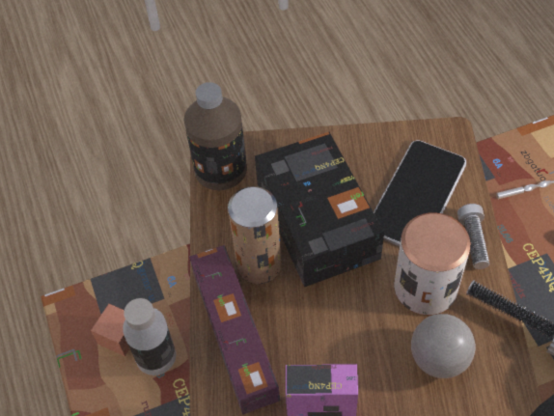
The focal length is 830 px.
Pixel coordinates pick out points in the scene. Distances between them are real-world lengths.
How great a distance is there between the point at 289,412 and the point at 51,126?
5.050 ft

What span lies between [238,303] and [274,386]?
4.16 inches

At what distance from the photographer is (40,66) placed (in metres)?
2.336

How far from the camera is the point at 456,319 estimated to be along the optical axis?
887 mm

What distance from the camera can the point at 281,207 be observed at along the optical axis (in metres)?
0.975

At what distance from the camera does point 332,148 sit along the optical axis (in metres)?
1.020

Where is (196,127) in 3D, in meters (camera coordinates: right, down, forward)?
(-0.095, -0.095, 0.982)

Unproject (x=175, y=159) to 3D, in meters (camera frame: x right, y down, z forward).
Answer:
(-0.261, -0.124, 2.133)

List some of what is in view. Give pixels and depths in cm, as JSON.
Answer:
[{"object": "phone", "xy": [418, 187], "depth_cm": 104.9}, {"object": "can", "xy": [255, 234], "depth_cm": 89.3}, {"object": "box", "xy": [321, 394], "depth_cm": 82.2}]

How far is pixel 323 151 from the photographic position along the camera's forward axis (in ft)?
3.341

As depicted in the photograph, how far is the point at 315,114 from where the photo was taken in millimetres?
2199

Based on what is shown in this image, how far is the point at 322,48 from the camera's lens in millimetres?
2332

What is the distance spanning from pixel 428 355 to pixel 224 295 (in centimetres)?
23.4

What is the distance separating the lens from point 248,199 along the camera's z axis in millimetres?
897
